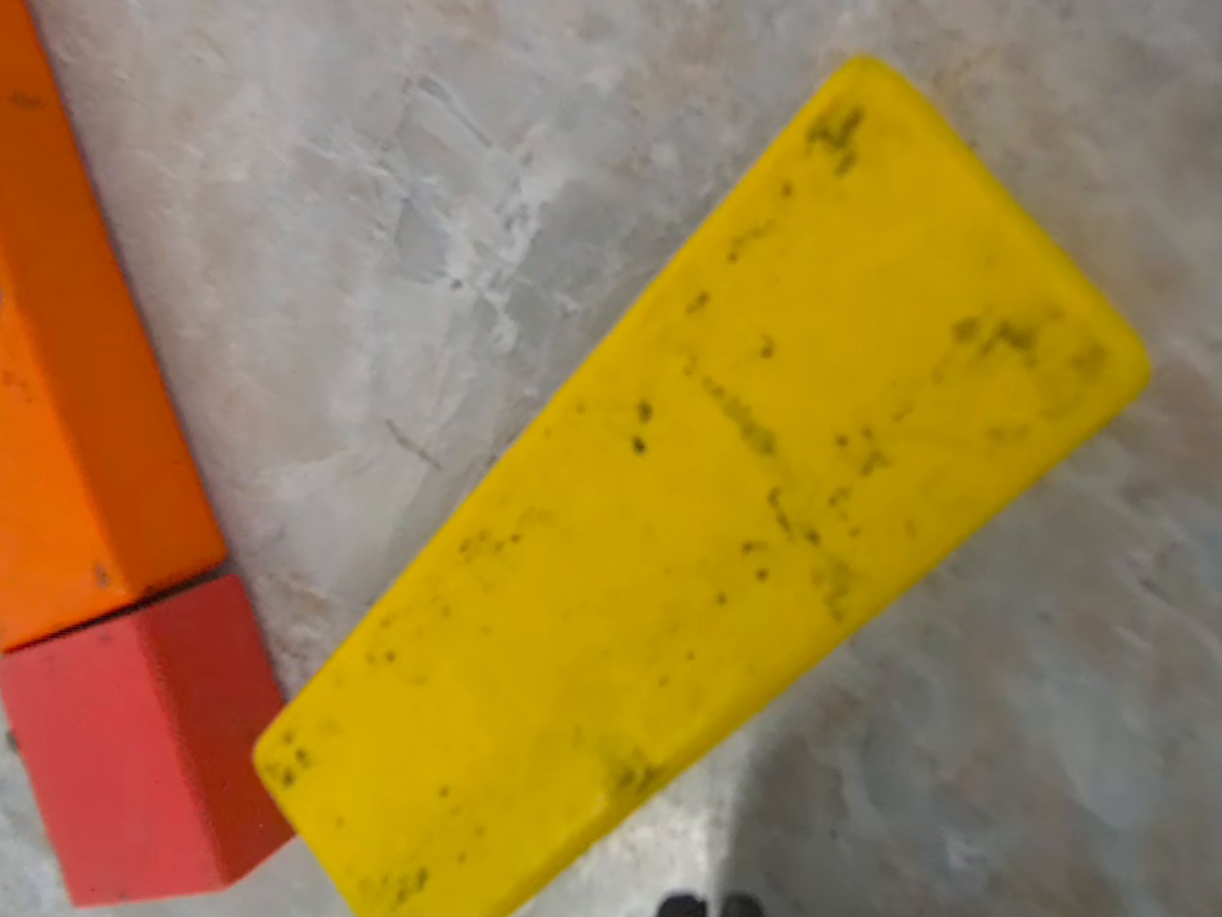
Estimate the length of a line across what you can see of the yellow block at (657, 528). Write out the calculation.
Real span ≈ 3.0 cm
Endpoints: (548, 404), (794, 683)
Apparent span = √((794 − 548)² + (683 − 404)²) = 372 px
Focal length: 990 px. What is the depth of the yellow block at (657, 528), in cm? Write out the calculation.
Depth = focal length × real span ÷ apparent span = 990 × 3.0 ÷ 372 = 8.0 cm
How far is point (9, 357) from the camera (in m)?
0.11
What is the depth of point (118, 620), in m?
0.11
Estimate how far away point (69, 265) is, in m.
0.11
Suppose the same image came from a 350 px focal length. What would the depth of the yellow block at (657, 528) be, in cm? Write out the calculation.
Depth = focal length × real span ÷ apparent span = 350 × 3.0 ÷ 372 = 2.8 cm
